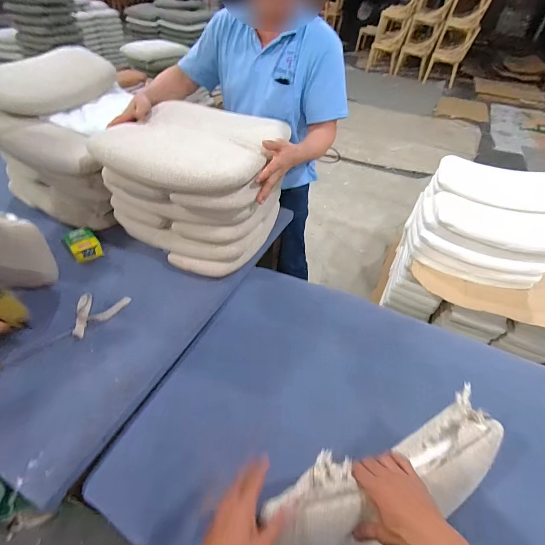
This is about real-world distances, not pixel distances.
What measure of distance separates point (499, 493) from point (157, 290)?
0.909 m

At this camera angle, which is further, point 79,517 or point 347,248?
point 347,248

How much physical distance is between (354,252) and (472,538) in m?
1.804

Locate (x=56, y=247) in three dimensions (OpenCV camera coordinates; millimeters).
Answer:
(-684, -78, 1019)

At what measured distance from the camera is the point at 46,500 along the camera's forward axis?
56.4cm

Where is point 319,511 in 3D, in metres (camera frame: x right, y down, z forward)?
(0.063, 0.324, 0.435)

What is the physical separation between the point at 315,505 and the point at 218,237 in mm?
646

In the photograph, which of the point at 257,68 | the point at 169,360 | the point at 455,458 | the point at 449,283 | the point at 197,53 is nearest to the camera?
the point at 455,458

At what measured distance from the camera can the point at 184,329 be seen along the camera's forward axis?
2.797ft

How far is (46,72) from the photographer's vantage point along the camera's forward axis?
100.0 cm

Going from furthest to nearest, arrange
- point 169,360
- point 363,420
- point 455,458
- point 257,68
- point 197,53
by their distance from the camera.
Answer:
point 197,53, point 257,68, point 169,360, point 363,420, point 455,458

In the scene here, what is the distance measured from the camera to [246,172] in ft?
2.497

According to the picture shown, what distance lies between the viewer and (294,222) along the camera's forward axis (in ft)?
4.308

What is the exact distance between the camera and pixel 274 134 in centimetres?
94.3

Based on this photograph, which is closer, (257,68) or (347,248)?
(257,68)

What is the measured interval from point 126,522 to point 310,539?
345 millimetres

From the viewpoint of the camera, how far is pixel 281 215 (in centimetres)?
123.7

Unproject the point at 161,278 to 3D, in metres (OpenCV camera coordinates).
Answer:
(-0.333, 0.019, 0.964)

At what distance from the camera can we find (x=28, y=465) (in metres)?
0.606

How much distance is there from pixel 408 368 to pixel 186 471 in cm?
57.1

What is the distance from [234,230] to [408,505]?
679mm

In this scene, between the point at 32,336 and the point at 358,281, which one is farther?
the point at 358,281

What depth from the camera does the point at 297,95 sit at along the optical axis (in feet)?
3.267
